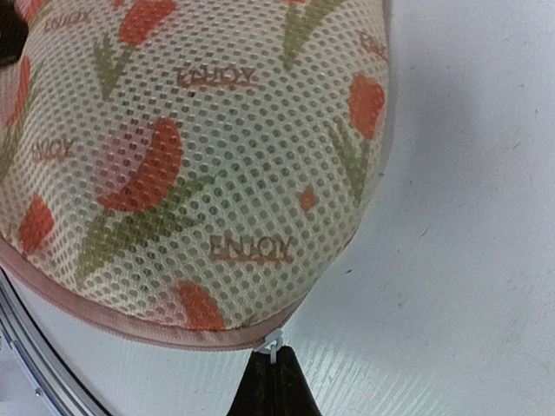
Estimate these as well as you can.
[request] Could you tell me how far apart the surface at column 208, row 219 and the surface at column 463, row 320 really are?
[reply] 111 millimetres.
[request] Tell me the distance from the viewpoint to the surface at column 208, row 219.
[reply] 81 millimetres.
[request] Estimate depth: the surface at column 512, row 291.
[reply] 97 millimetres.
